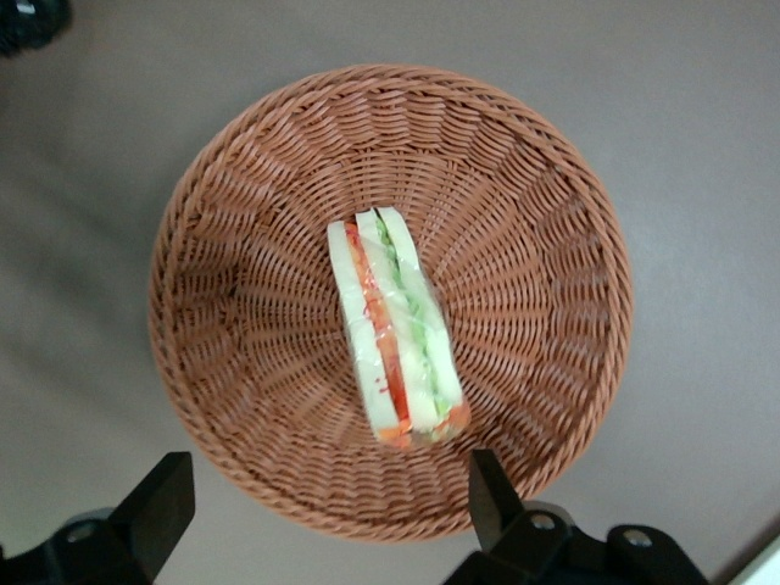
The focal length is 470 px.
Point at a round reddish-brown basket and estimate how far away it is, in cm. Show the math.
Location: (245, 219)
Edges: (166, 386), (614, 218)
Apparent size = sqrt((614 - 166)^2 + (386 - 218)^2) = 478 px
Physical size ≈ 28.8 cm
Depth = focal length * physical size / apparent size = 470 * 28.8 / 478 = 28.3 cm
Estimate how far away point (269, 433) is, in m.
0.328
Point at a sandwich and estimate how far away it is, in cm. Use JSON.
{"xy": [393, 327], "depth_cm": 24.1}
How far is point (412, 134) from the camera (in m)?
0.299
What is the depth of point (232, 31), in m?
0.310
